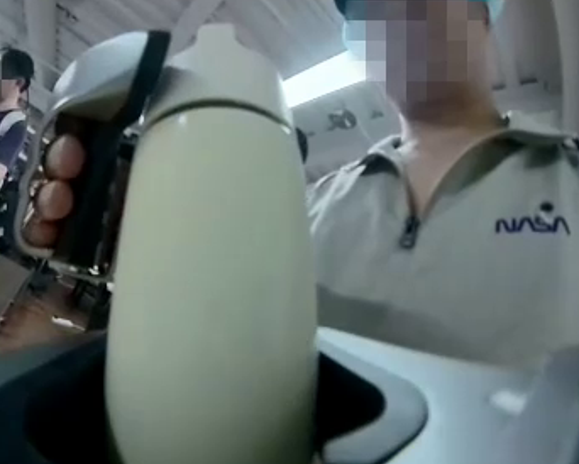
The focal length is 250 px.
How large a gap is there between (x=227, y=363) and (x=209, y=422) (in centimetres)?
1.9

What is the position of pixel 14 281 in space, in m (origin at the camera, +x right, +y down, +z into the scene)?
(-0.932, 0.215, 0.550)

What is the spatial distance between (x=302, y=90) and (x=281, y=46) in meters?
0.704

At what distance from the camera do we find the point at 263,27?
5.393ft

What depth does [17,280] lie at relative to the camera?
57.6 centimetres

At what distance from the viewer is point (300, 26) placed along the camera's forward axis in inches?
62.70

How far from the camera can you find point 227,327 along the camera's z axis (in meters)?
0.062

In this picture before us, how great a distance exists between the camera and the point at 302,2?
140.6 cm

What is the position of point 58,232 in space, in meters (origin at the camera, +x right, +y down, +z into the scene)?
(-0.091, 0.003, 0.074)

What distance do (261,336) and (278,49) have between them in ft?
7.565

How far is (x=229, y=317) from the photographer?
0.063 meters

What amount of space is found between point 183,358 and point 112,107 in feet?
0.243

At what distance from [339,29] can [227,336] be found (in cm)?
211.7

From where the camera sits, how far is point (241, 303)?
64 mm

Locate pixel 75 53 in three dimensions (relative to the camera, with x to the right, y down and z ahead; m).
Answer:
(-2.659, -2.420, 2.064)

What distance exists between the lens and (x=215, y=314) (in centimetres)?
6.2

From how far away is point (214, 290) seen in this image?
62 millimetres

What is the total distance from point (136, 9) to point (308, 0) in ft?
5.227
